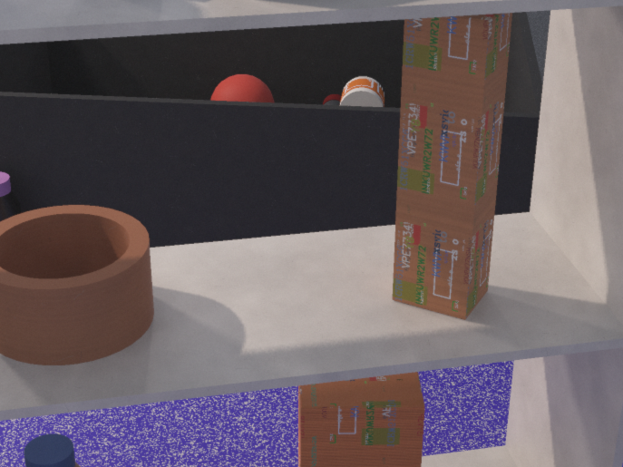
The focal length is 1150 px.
For this image, determine the depth of the box seen at <449, 159>. Measure in cm. Number only. 62.1
Please tell me the depth of the point at <239, 219> as seen from the camera. Measure in cm. Number only. 110.3
What distance is the point at <506, 385> from the camera at (cm)? Number only. 95.6
Estimate how far from the lens the point at <277, 58> is. Measure in cm. Number only. 143.4
Measure how far the box seen at <449, 159> and the point at <506, 385> are from each other. Measure in cm. Number only. 38.4
